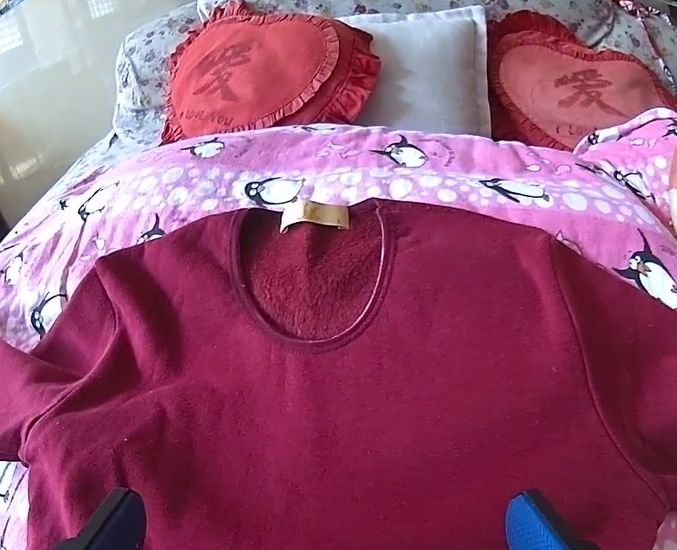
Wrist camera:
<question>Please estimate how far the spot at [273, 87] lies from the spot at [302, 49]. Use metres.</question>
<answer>Approximately 0.079 m.</answer>
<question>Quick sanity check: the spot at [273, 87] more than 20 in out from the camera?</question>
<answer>Yep.</answer>
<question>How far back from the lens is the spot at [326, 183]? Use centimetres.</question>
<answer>Approximately 35.8 cm.</answer>
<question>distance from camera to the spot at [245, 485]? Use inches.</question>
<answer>Approximately 7.9 in.</answer>
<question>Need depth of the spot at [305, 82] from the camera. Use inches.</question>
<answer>Approximately 25.4 in.</answer>
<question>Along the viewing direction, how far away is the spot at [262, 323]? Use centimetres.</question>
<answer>Approximately 26.6 cm.</answer>
